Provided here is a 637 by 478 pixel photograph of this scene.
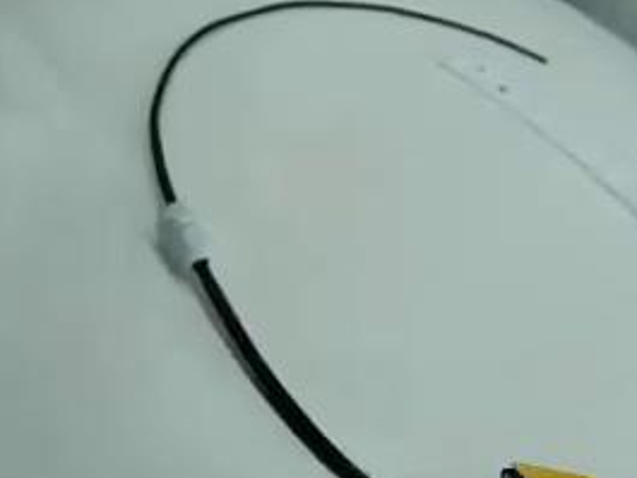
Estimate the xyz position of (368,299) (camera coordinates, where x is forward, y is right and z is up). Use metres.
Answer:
(0.244, 0.025, -0.028)

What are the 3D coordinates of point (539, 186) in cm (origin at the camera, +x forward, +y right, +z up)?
(35.3, 16.6, 3.7)

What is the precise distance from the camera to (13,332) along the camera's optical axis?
183 mm

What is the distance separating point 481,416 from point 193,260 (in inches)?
5.89

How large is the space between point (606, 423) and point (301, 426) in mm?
167

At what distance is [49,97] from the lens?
0.30 m

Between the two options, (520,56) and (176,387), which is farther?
(520,56)

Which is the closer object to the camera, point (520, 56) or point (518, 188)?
point (518, 188)

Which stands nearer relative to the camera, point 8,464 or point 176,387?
point 8,464

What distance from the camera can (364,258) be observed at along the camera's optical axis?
0.857 feet

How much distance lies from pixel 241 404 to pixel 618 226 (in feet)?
1.04

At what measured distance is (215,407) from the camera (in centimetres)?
18.8

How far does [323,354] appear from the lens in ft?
0.71

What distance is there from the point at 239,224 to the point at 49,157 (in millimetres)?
117

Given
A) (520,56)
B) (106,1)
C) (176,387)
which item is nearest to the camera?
(176,387)

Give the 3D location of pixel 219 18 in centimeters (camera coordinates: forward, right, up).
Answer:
(42.3, -8.1, 19.9)

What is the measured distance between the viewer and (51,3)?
15.70 inches

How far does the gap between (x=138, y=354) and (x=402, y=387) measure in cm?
11.3

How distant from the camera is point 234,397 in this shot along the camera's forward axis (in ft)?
0.63

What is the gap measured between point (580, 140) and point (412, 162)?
0.21 m

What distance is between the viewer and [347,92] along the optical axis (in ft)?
1.23

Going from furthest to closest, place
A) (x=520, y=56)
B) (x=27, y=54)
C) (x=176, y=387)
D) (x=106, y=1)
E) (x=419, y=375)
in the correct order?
(x=520, y=56)
(x=106, y=1)
(x=27, y=54)
(x=419, y=375)
(x=176, y=387)

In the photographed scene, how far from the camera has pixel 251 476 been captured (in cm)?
17.3
